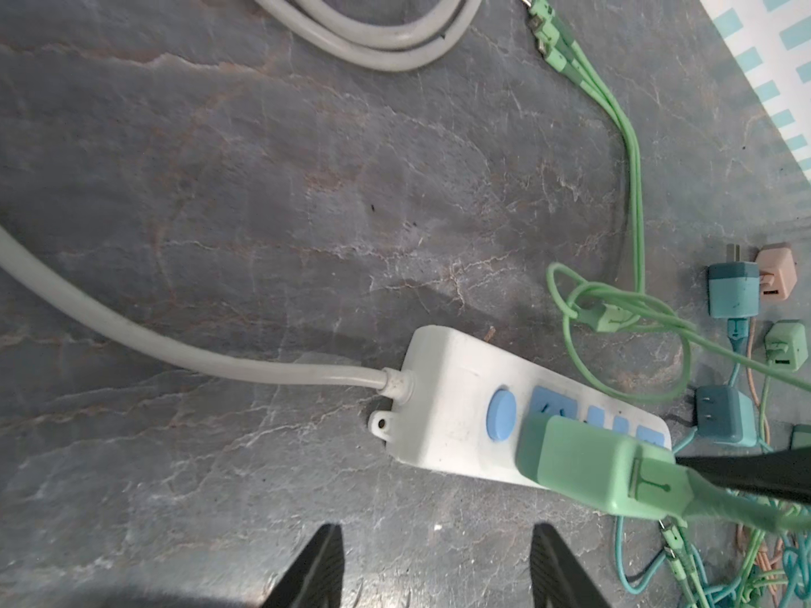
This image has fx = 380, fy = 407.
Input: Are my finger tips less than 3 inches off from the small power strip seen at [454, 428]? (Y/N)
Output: Y
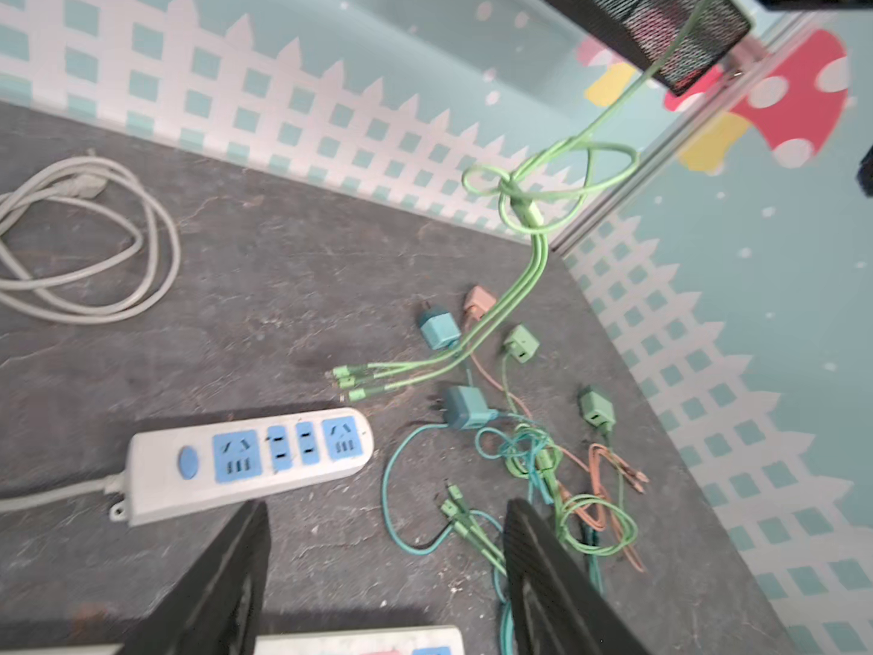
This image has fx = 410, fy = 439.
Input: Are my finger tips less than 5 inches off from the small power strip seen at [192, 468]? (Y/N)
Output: N
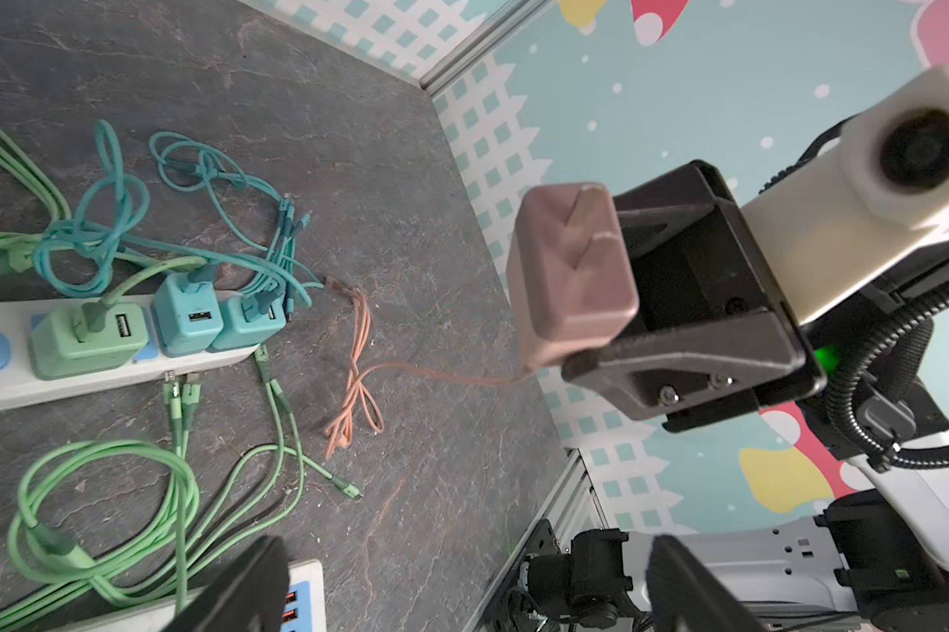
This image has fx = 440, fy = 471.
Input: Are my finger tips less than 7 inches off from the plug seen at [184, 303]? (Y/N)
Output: N
